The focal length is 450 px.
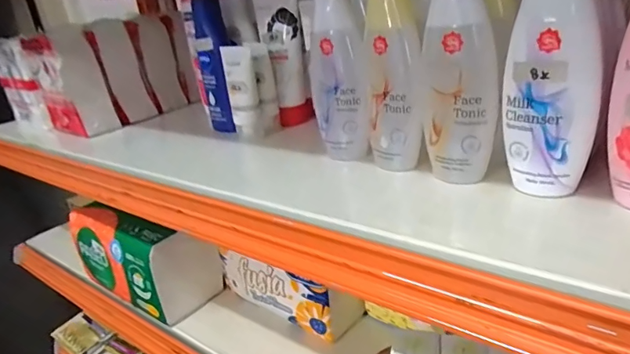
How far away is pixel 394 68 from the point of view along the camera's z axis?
1.066 feet

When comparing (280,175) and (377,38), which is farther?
(280,175)

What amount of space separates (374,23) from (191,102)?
451mm

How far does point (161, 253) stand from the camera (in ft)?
1.623

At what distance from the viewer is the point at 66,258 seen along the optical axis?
0.882m

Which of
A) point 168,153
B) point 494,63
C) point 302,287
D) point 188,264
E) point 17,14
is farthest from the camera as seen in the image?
point 17,14

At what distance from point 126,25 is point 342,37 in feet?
1.247

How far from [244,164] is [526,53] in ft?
0.987

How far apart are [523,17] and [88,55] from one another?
0.514m

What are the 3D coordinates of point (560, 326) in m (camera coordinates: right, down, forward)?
(0.113, 0.069, 0.208)

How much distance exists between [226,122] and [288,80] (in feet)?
0.292

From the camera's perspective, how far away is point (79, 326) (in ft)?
2.731

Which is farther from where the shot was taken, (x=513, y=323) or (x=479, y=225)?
(x=479, y=225)

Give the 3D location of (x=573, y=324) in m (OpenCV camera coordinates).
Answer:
(0.117, 0.067, 0.204)

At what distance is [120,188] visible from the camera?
16.85 inches

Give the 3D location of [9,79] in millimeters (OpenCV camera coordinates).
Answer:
(-453, -145, 672)

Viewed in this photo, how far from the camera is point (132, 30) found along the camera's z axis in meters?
0.613

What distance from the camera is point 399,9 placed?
12.31 inches

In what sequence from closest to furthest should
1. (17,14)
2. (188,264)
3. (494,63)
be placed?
(494,63)
(188,264)
(17,14)

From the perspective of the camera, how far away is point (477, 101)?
0.956 feet

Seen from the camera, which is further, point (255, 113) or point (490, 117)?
point (255, 113)

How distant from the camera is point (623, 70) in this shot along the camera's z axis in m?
0.241

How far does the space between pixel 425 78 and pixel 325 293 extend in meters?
0.235
